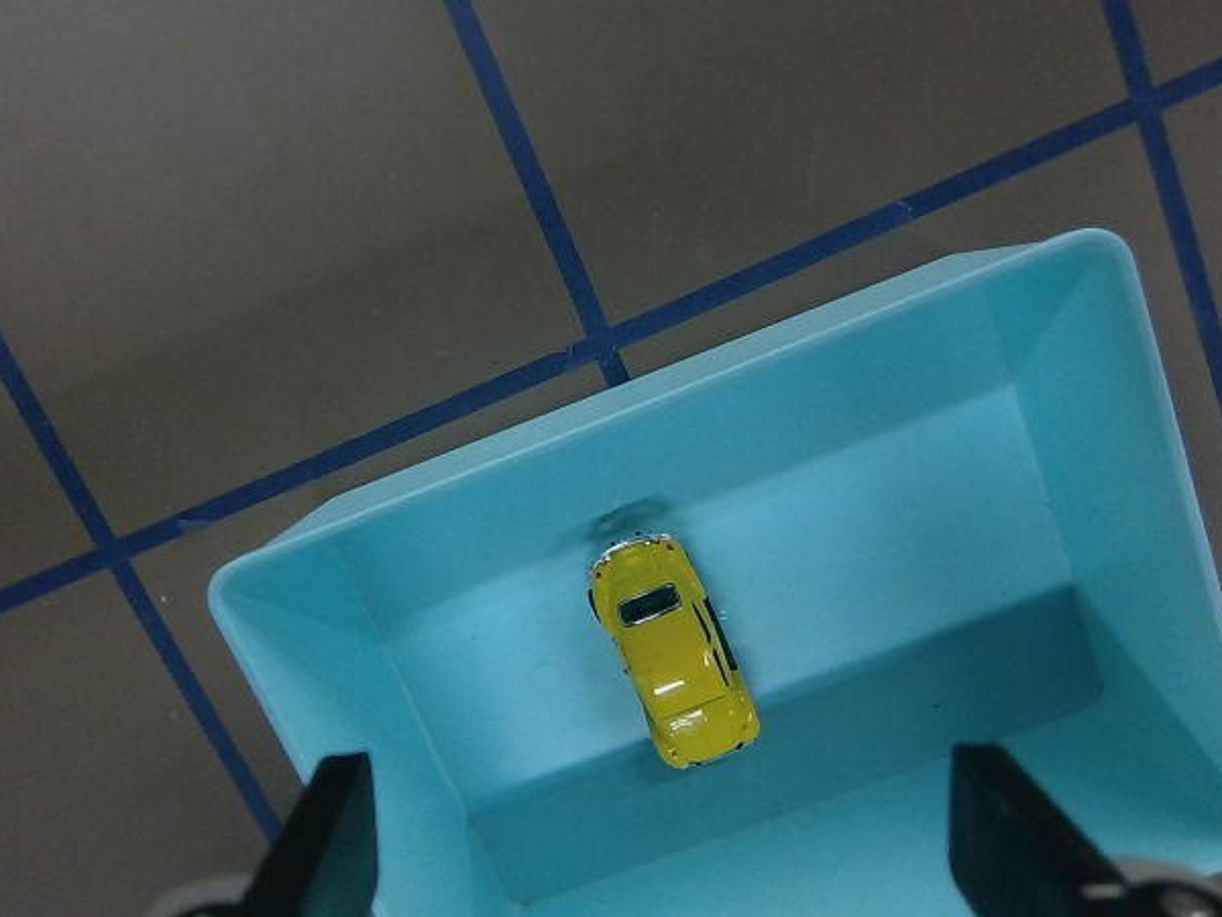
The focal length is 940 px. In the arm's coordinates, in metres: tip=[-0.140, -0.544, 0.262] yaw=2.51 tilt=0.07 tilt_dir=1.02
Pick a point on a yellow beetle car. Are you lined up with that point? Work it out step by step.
Yellow beetle car: pixel (648, 596)
Where the gripper would land: (612, 467)
Gap right in the picture ≈ 0.013 m
Gap up in the picture ≈ -0.049 m
Picture right, in the arm's axes = (cos(yaw), sin(yaw)) = (cos(2.51), sin(2.51)) = (-0.807, 0.590)
Picture up, in the arm's axes = (-sin(yaw), cos(yaw)) = (-0.590, -0.807)
Move = gap right · picture right + gap up · picture up = 0.013 · (-0.807, 0.590) + (-0.049) · (-0.590, -0.807) = (0.018, 0.047) m
Target = tip + move = (-0.140, -0.544) + (0.018, 0.047) = (-0.122, -0.497) m
Length of the move = √(0.018² + 0.047²) = 0.050 m
Lined up (within 0.02 m)? 0.050 ≥ 0.02, so no
